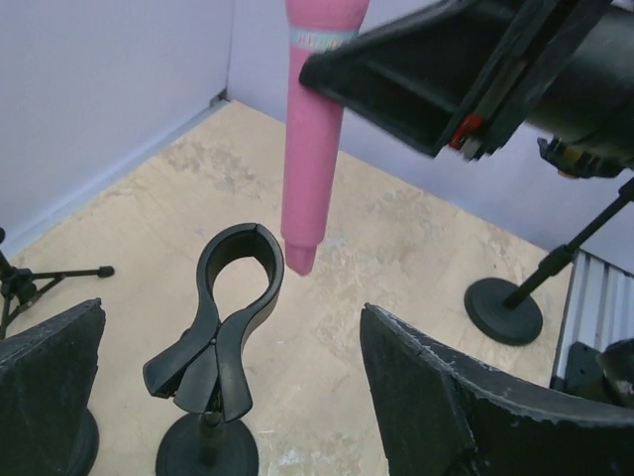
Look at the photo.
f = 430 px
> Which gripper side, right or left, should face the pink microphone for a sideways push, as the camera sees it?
Right.
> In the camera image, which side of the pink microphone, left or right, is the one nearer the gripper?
Left.
